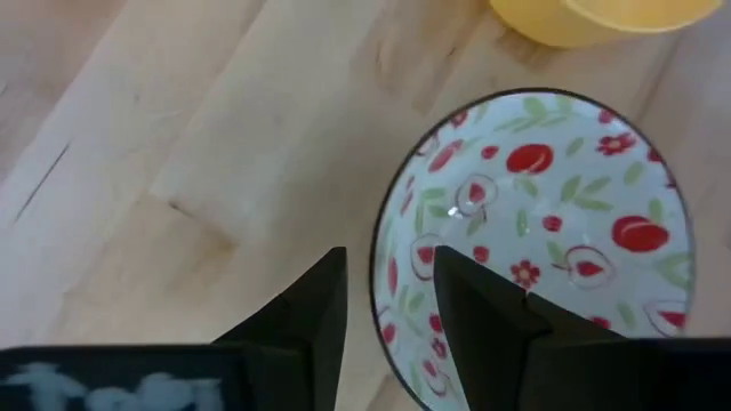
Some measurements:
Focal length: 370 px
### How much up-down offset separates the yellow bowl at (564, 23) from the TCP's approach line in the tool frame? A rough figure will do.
Up: 0.07 m.

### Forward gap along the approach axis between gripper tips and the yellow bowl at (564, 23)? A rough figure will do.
0.07 m.

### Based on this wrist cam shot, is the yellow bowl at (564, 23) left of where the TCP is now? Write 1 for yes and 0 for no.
0

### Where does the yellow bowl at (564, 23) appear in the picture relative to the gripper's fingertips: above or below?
Above.

